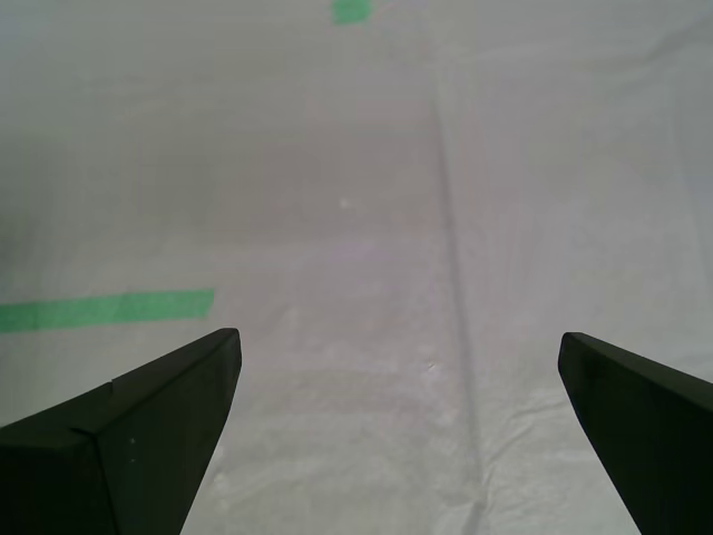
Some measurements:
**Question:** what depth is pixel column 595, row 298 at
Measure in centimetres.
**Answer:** 28.6 centimetres

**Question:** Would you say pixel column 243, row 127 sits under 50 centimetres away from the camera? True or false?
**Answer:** true

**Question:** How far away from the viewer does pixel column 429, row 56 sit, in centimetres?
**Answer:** 31.5 centimetres

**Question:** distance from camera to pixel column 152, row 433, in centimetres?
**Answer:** 6.9 centimetres

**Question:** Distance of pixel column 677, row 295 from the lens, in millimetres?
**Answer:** 286 millimetres

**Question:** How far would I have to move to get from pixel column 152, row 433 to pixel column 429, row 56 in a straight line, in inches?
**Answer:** 12.5 inches

